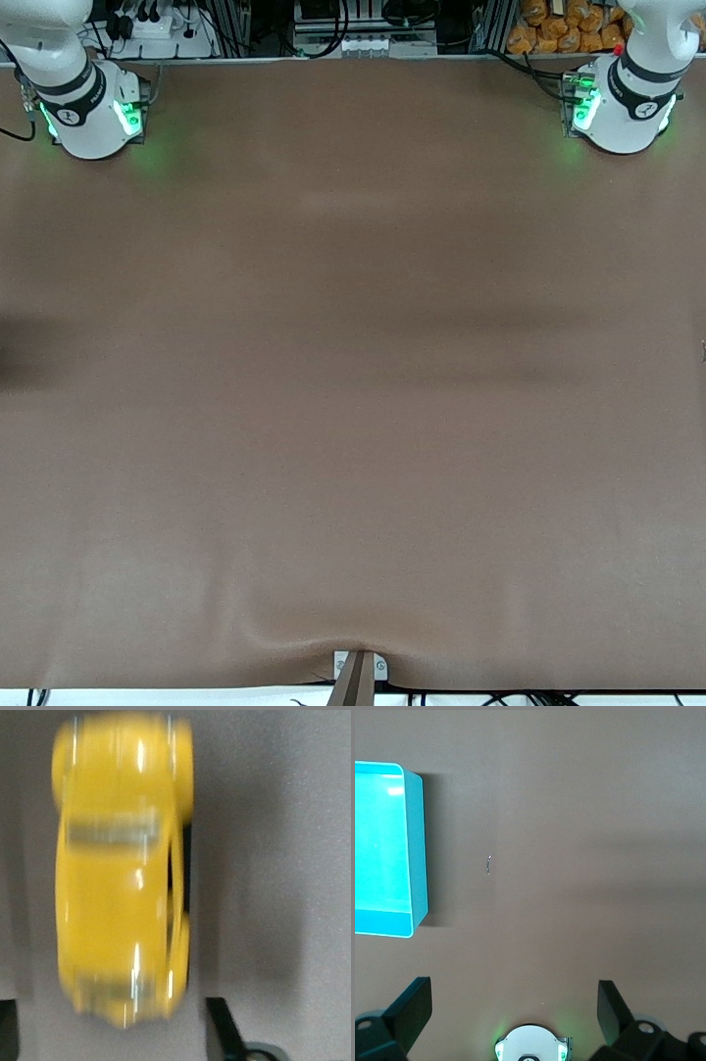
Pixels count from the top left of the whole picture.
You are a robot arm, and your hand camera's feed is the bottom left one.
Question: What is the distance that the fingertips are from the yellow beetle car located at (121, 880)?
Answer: ~7.1 centimetres.

